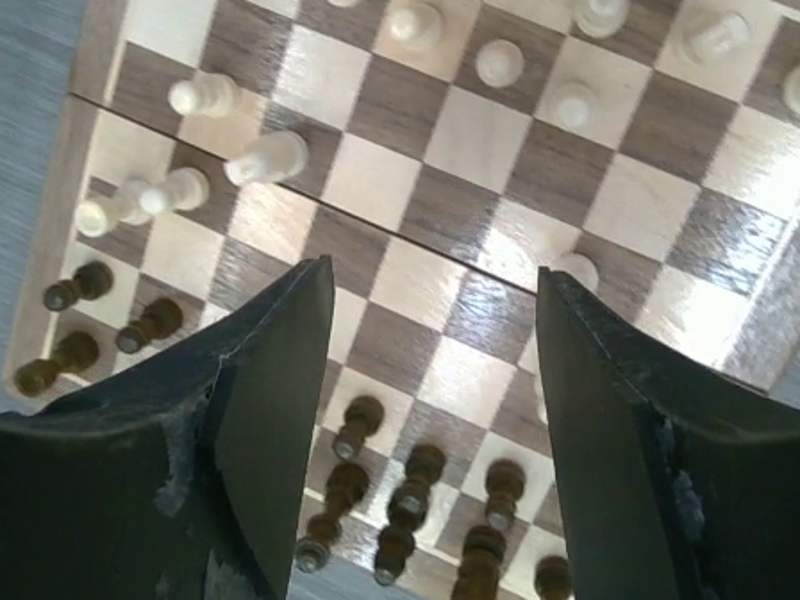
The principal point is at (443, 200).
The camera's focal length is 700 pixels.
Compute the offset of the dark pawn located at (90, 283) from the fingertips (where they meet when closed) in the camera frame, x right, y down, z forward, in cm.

(-13.8, 1.5, 12.7)

